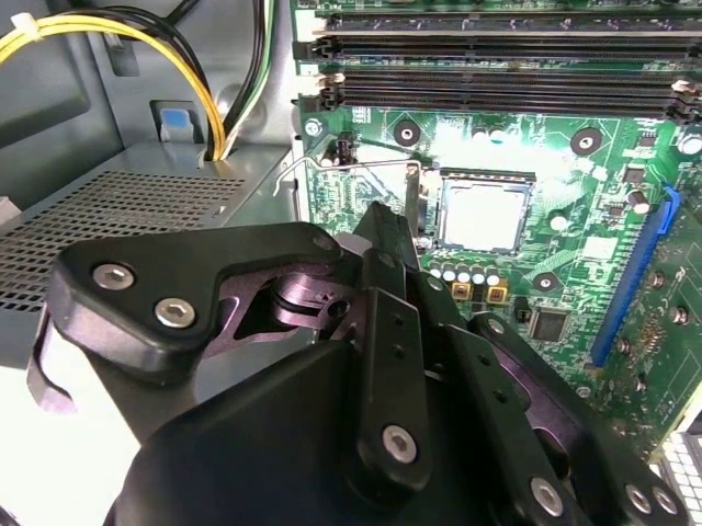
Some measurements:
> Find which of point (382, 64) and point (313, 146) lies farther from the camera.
Of point (382, 64) and point (313, 146), the one sitting further away is point (313, 146).
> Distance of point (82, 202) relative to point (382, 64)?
Taking depth into account, point (382, 64) and point (82, 202) are 5.4 inches apart.
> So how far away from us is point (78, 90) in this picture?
From the viewpoint of this photo, point (78, 90) is 8.2 inches away.
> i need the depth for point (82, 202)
The distance between the camera and point (82, 202) comes out to 6.9 inches.
